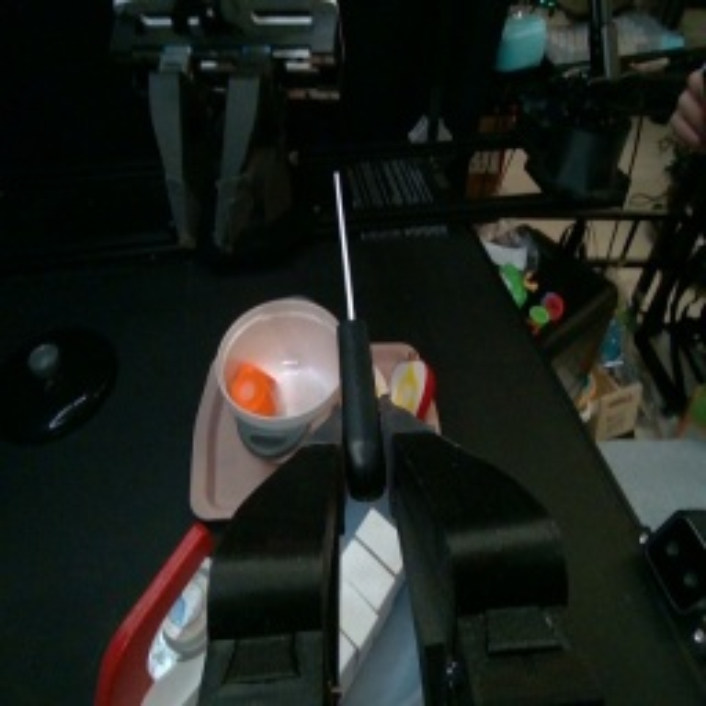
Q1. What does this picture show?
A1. A black robot gripper holds a thin metal tool with a black handle over a dark table, with a pink tray, a cup, a round black lid and other items around it.

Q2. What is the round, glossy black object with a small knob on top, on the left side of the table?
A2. A lid

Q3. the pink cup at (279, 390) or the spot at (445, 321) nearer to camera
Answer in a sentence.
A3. The pink cup at (279, 390) is closest.

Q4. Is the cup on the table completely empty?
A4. No, something is in it.

